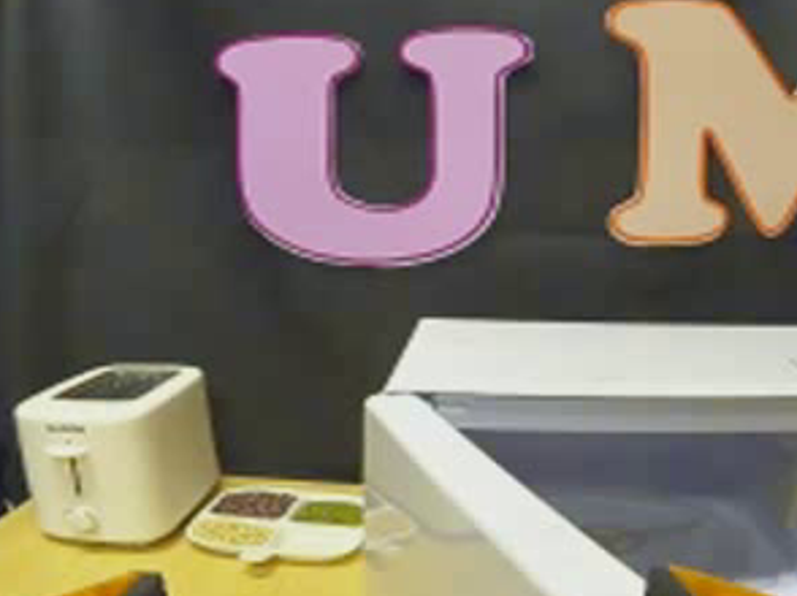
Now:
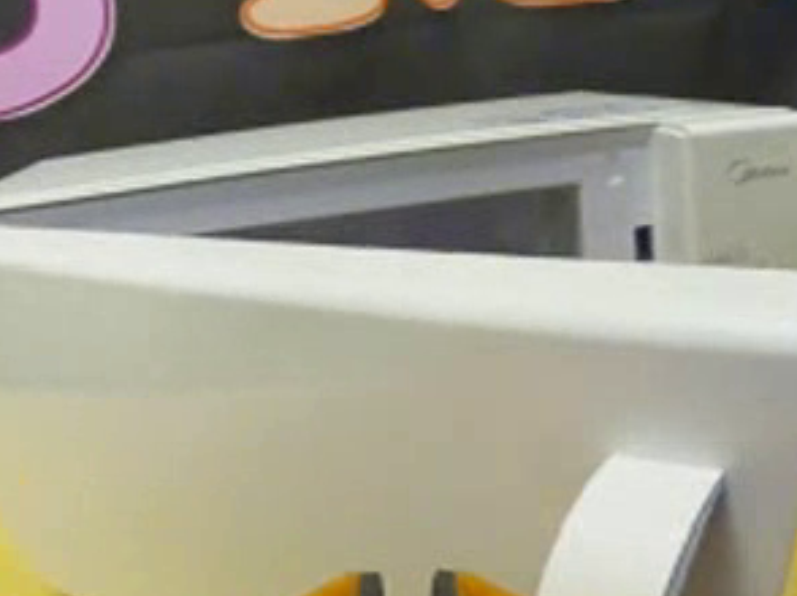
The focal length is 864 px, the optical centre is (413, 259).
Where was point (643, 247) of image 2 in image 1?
out of view
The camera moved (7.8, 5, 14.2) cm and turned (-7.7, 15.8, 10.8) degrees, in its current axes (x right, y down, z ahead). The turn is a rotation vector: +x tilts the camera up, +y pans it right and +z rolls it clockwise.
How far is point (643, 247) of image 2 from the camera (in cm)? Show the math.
Match in image 1: out of view, so can't triangulate
Depth by eye ≈ 37.2 cm
